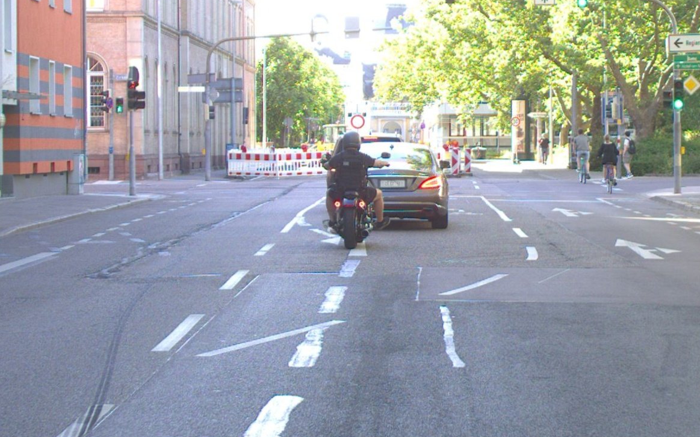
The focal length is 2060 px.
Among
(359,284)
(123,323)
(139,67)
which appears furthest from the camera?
(139,67)

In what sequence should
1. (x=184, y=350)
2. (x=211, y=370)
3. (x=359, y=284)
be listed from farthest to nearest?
(x=359, y=284)
(x=184, y=350)
(x=211, y=370)

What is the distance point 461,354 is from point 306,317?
10.5ft

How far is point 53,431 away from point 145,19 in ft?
211

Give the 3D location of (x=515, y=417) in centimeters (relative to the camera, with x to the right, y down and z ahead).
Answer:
(91, 109, 1131)

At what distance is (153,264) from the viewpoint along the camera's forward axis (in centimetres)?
2567

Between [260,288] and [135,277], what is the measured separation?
3.08 meters

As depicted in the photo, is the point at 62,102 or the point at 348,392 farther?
the point at 62,102

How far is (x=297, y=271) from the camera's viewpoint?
76.9 feet

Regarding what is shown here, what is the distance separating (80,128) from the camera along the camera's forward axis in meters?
53.8

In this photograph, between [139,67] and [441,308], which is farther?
[139,67]

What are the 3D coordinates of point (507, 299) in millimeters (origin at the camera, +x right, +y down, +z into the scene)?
(1466, 754, 19213)

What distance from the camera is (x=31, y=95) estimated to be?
46762mm

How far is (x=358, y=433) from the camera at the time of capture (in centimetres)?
1077

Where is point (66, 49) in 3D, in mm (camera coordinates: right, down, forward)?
(-7097, -4206, 51815)

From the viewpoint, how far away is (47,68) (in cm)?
4933

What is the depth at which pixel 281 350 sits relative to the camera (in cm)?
1493

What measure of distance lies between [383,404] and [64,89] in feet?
133

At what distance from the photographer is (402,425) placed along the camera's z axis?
11019 millimetres

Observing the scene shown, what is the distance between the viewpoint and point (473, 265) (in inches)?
953

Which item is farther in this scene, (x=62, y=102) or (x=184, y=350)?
(x=62, y=102)

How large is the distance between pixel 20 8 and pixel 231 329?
3078cm

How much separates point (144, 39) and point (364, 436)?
64.7 meters
